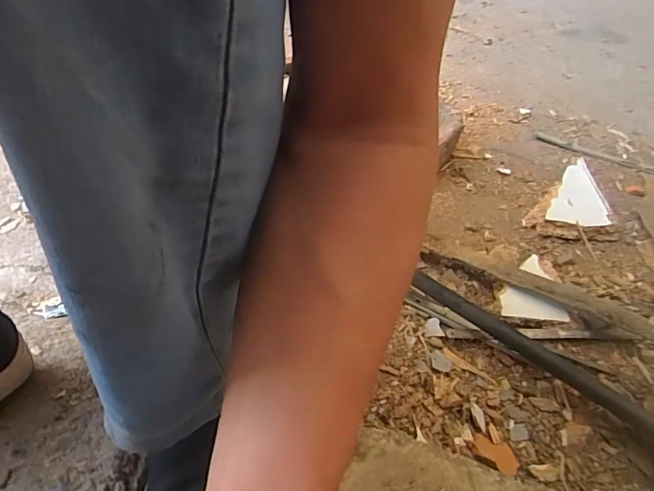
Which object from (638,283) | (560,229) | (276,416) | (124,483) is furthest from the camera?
(560,229)

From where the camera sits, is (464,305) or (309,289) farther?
(464,305)

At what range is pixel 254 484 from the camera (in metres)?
0.179

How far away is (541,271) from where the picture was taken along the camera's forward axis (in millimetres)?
524

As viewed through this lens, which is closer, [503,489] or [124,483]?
[503,489]

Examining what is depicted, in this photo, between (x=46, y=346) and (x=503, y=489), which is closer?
(x=503, y=489)

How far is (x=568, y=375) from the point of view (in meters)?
0.419

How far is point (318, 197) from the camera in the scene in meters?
0.215

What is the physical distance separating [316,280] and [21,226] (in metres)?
0.570

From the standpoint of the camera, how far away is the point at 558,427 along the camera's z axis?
16.46 inches

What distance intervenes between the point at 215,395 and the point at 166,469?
8.8 centimetres

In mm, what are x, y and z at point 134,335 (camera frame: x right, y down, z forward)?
(-79, 37, 189)

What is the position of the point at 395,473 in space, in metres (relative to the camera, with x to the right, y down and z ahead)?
(0.046, 0.154, 0.312)

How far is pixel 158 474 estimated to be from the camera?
12.30 inches

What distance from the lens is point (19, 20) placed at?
0.102 meters

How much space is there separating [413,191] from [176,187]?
0.357 feet

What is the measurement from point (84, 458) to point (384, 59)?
349 millimetres

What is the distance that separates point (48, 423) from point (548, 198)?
0.601 metres

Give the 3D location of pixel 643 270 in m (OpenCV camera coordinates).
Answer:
(0.373, 0.029, 0.545)

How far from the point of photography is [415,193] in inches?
8.61

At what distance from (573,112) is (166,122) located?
0.789m

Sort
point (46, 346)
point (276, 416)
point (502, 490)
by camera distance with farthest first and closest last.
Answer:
point (46, 346), point (502, 490), point (276, 416)

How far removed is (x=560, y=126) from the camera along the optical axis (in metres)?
0.754
